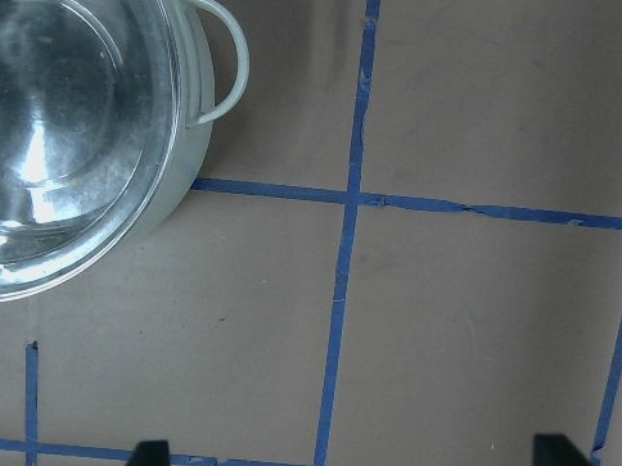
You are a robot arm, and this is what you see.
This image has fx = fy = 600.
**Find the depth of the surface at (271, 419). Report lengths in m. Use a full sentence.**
The estimated depth of the surface at (271, 419) from the camera is 0.503m.

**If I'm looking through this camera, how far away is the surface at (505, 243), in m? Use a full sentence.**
The depth of the surface at (505, 243) is 0.478m.

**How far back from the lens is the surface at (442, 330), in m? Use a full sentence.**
From the viewpoint of this photo, the surface at (442, 330) is 0.491m away.

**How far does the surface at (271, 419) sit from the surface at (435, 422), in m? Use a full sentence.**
The 3D distance between the surface at (435, 422) and the surface at (271, 419) comes to 0.138m.

